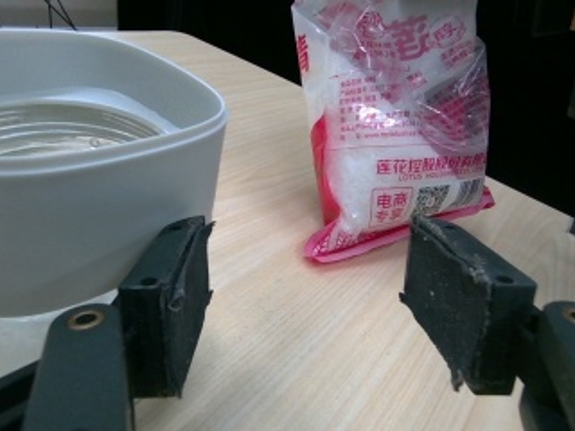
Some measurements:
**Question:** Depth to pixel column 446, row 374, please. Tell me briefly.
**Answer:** The camera sees pixel column 446, row 374 at a depth of 18.2 cm.

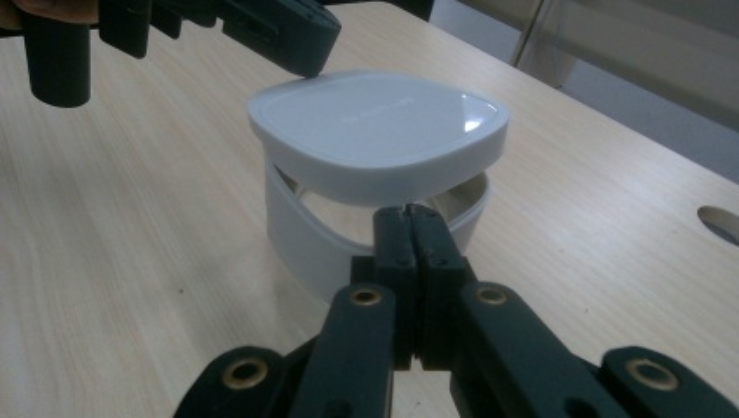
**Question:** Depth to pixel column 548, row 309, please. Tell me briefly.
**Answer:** The camera sees pixel column 548, row 309 at a depth of 23.3 cm.

